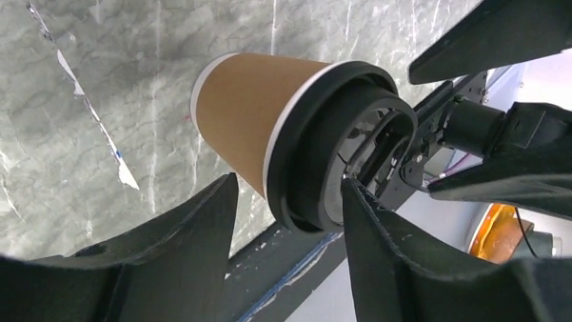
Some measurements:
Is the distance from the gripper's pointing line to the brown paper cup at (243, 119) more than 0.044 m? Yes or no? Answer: No.
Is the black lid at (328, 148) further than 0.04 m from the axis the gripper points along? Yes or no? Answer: No.
